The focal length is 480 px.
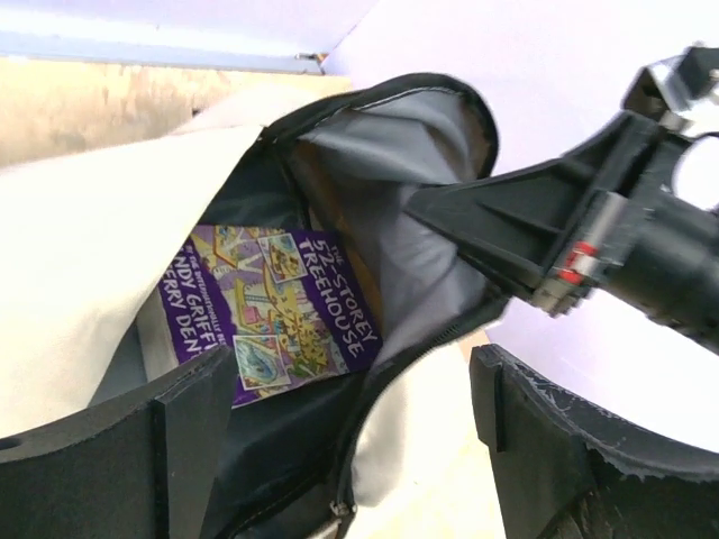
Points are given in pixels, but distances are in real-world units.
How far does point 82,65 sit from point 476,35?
0.42 meters

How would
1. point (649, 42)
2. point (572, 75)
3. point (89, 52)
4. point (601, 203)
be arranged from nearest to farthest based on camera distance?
point (601, 203) → point (89, 52) → point (649, 42) → point (572, 75)

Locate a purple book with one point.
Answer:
(272,308)

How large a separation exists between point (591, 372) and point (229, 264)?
19.10 inches

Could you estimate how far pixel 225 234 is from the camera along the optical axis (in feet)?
1.11

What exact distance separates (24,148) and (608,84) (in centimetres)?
53.6

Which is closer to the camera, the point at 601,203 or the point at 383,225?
the point at 601,203

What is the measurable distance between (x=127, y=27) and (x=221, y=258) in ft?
0.89

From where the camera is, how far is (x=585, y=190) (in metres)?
0.23

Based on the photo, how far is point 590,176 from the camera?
231 millimetres

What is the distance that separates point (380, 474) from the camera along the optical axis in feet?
0.84

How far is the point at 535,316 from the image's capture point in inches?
24.49

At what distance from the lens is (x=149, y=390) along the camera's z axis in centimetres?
10.5

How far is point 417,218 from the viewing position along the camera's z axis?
251 mm

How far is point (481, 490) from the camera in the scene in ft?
1.73

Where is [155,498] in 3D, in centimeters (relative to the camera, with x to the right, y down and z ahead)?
(-4.0, 4.5, 9.5)

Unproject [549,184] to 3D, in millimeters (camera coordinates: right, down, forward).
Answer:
(97, -43, 240)

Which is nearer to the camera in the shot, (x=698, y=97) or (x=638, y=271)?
(x=638, y=271)
